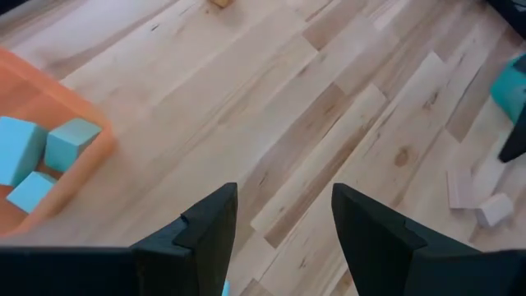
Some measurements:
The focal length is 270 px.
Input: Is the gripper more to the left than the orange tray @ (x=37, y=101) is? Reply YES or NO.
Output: NO
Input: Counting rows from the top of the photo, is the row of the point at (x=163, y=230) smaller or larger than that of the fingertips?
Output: The row number is larger for the point at (x=163, y=230).
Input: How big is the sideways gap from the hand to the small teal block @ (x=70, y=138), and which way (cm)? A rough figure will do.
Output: 20 centimetres to the left, roughly.
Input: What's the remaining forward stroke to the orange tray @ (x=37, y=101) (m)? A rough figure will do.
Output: 0.19 metres or so.
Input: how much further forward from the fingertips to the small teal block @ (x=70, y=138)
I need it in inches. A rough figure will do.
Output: Close to 6 inches.
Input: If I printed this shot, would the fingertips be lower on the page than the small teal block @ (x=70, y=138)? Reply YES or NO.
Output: YES.
